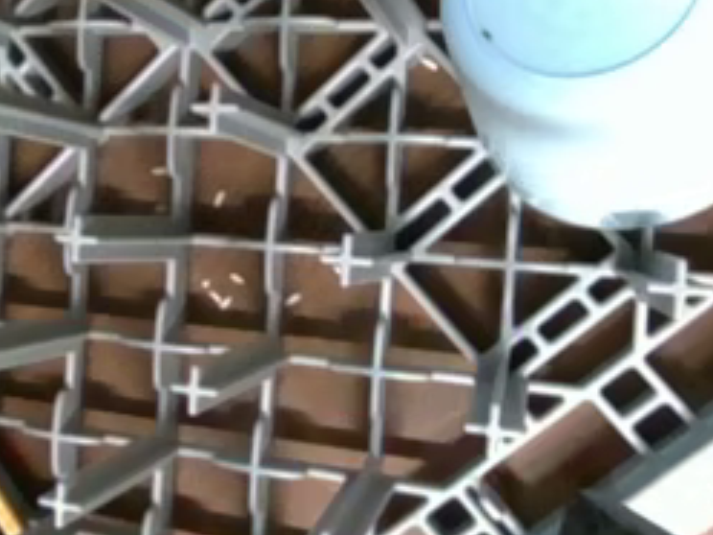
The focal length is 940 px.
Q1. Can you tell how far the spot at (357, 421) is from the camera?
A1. 323 millimetres

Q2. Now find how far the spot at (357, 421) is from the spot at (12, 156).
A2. 160 millimetres

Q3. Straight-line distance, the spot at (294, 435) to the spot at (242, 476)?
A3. 24 millimetres

